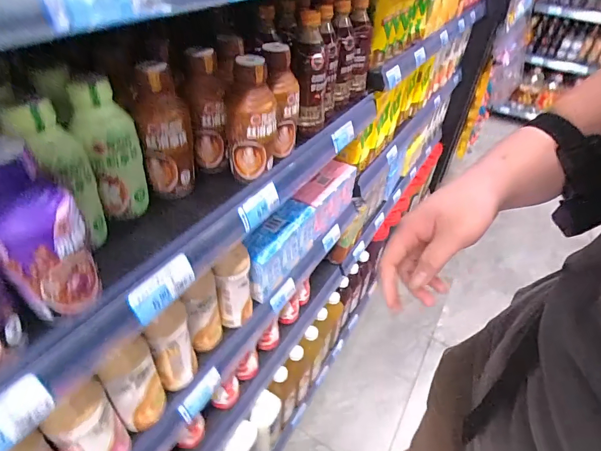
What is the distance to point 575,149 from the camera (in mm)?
351

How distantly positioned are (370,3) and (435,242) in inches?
20.58

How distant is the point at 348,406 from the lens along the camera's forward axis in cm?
132.9

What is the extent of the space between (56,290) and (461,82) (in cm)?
176.8

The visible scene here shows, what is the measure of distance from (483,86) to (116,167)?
6.309ft

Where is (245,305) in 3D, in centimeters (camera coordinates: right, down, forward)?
(-9.2, 13.5, 64.3)

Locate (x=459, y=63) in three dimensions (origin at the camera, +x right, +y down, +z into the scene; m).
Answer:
(0.645, -0.657, 1.554)

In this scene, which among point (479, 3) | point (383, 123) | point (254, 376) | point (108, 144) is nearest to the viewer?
point (108, 144)

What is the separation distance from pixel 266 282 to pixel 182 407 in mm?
237

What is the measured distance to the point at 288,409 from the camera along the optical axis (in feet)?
3.48

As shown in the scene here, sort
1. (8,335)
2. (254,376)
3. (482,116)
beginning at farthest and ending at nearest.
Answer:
(482,116), (254,376), (8,335)

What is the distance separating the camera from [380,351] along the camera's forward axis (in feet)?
4.89

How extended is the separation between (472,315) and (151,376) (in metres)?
1.50

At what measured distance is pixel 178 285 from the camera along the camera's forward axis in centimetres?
42.2

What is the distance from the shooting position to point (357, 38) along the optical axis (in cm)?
67.8

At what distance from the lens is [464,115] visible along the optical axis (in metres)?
1.91

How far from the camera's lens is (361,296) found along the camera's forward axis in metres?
1.46

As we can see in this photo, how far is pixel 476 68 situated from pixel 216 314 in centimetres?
166.5

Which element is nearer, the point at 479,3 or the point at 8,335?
the point at 8,335

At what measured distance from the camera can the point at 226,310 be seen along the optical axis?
63.8 cm

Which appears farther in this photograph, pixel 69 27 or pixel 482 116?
pixel 482 116

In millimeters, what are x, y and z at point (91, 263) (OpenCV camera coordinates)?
(-185, 34, 338)

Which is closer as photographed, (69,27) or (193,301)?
(69,27)
